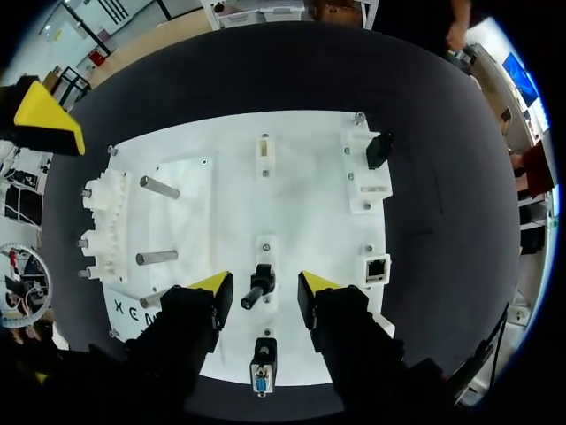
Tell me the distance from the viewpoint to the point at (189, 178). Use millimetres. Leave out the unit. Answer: 143
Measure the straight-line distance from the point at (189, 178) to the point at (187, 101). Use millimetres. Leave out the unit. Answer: 104
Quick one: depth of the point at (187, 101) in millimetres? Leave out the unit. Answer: 172
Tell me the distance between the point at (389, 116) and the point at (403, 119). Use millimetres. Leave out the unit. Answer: 19
